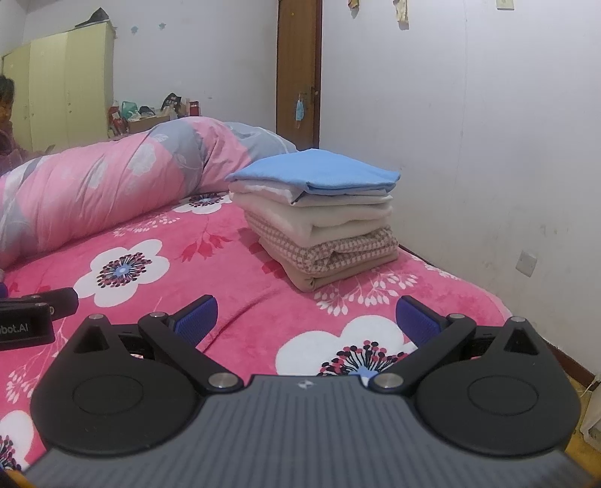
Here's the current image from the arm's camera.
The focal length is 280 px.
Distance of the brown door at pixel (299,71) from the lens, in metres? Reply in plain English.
It's 2.16 m away.
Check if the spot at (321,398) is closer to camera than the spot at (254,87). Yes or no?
yes
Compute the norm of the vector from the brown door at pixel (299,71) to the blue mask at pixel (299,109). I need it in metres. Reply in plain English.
~0.38 m
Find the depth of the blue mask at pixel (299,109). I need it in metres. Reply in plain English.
It's 2.16 m away.
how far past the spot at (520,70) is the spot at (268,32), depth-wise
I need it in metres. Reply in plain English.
1.64 m more distance.
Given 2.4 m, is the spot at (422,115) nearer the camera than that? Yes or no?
yes
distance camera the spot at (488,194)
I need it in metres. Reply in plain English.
The spot at (488,194) sits about 1.04 m away.
